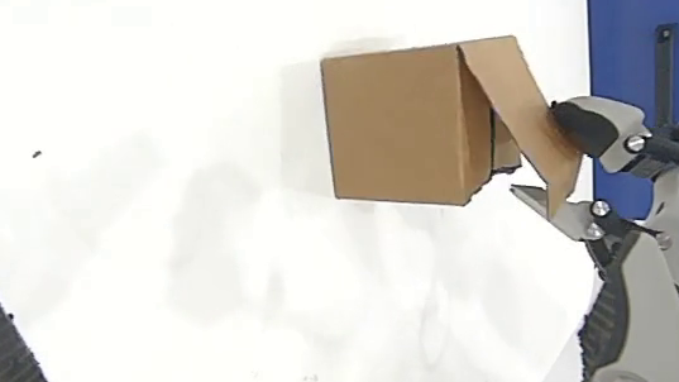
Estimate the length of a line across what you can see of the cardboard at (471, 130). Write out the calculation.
Physical span ≈ 12.3 cm
Edge pixels: (330, 146), (552, 121)
Span in the image = sqrt((552 - 330)^2 + (146 - 121)^2) = 223 px
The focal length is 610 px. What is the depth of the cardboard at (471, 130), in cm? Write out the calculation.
Distance from the camera = focal length * physical span / span in the image = 610 * 12.3 / 223 = 33.6 cm
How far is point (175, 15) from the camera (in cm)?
25.5
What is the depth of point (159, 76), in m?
0.25
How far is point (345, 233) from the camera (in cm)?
36.6
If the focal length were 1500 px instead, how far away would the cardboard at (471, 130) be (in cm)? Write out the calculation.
Distance from the camera = focal length * physical span / span in the image = 1500 * 12.3 / 223 = 82.7 cm
